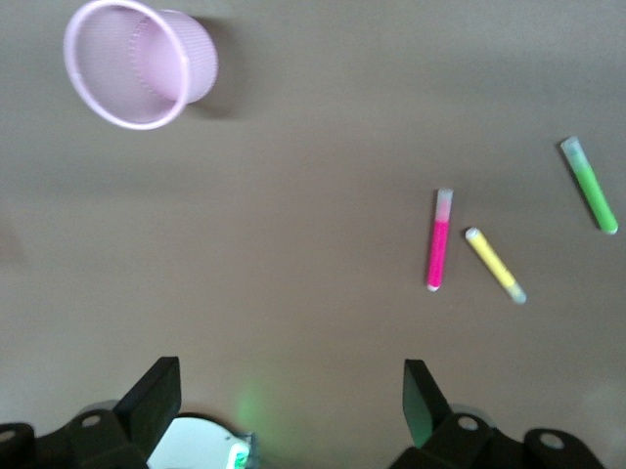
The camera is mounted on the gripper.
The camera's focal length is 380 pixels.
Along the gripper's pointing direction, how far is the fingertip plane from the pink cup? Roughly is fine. 8 inches.
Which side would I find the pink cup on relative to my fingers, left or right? Left.
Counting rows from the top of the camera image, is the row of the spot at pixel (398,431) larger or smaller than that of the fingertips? Larger.
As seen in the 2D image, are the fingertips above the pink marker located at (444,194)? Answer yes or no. No.
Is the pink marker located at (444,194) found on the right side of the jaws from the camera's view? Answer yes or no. Yes.
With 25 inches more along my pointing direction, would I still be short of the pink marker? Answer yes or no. No.
